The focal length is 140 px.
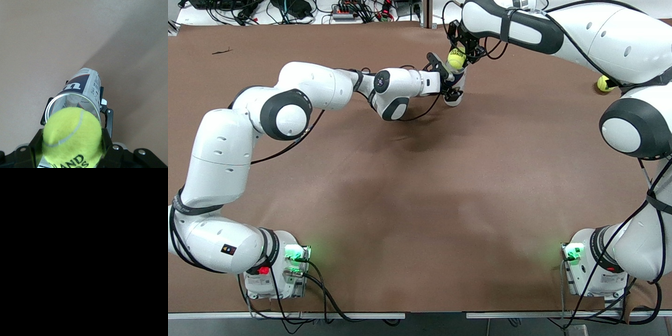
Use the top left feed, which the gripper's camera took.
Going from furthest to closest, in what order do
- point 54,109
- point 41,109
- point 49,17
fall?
point 41,109
point 49,17
point 54,109

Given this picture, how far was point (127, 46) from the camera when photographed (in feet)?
1.13

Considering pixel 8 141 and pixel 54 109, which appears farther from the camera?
pixel 8 141

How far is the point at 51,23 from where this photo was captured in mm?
346

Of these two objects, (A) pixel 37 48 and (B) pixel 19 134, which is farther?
(B) pixel 19 134

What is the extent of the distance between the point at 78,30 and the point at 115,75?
0.15 meters

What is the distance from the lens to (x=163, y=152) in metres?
0.42

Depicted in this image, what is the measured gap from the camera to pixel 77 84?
207mm

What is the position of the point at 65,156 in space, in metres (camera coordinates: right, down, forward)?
(-0.016, 0.063, 0.116)

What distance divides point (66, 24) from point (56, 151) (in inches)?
12.22

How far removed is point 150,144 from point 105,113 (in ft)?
0.93

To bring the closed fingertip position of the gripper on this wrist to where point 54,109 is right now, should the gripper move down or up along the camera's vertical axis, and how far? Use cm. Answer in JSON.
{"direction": "up", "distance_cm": 2.4}

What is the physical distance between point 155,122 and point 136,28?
0.877 feet

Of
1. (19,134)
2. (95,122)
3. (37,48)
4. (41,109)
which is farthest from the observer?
(19,134)

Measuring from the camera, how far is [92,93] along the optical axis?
19.6 cm

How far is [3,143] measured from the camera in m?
0.47

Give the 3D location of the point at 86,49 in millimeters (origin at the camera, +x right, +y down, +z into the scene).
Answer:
(7, -90, 356)

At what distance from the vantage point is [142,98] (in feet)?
1.24

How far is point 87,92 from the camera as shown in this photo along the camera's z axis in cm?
19.1

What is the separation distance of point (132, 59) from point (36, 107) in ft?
1.02

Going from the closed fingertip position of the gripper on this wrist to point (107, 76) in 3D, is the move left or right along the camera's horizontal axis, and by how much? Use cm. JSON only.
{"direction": "right", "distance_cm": 7.6}

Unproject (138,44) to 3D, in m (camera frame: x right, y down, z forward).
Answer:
(0.136, -0.098, 0.340)

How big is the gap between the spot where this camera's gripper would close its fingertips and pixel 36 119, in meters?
0.30

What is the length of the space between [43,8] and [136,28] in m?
0.24

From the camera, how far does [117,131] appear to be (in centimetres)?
41.4

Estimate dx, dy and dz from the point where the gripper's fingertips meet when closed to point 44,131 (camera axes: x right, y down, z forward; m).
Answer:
(-0.027, -0.013, -0.028)

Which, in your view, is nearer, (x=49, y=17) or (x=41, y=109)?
(x=49, y=17)
